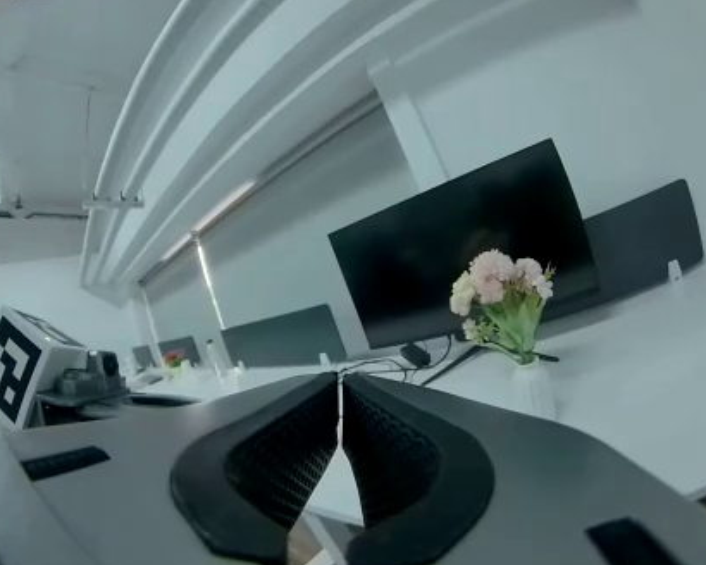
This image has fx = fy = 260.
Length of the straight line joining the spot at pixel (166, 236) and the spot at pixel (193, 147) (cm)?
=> 103.2 centimetres
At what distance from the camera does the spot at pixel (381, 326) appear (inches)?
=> 28.5 inches
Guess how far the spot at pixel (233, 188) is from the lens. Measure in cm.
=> 142.9 centimetres
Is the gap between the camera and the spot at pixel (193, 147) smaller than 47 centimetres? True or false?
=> false
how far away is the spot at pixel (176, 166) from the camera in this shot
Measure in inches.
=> 49.4 inches
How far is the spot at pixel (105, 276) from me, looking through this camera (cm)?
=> 246.0 centimetres
